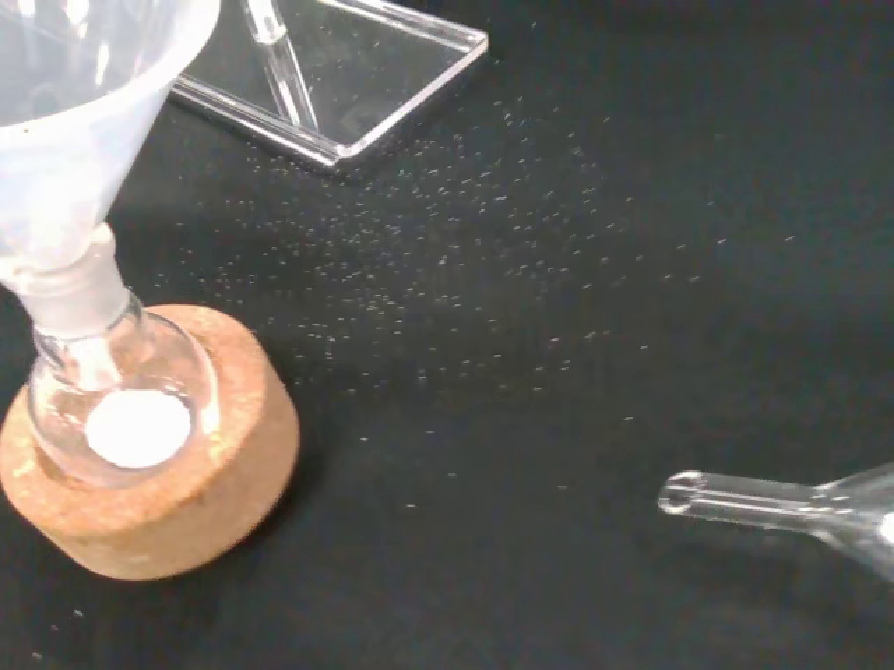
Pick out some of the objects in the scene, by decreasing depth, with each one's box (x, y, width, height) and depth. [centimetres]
- clear plastic tray: [175, 0, 313, 166], 38.5 cm
- round-bottom glass flask: [28, 293, 191, 194], 22.5 cm
- clear glass funnel: [0, 0, 219, 487], 22.4 cm
- cork ring stand: [0, 306, 299, 275], 22.3 cm
- translucent plastic funnel: [658, 465, 236, 117], 21.0 cm
- translucent plastic funnel: [0, 0, 219, 293], 19.3 cm

